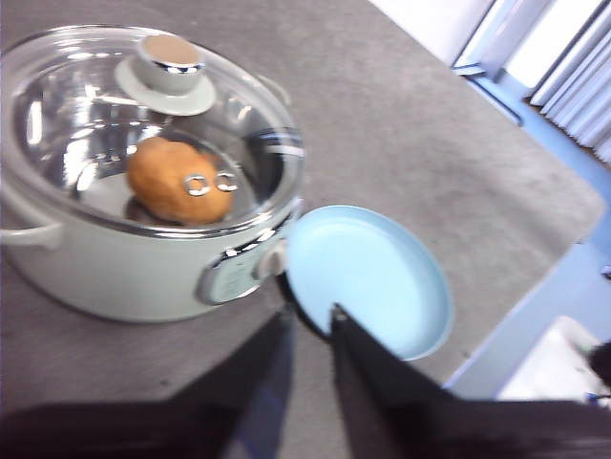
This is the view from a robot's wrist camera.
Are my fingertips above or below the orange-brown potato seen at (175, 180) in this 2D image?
Below
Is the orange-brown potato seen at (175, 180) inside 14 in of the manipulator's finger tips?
Yes
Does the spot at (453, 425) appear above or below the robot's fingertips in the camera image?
Below
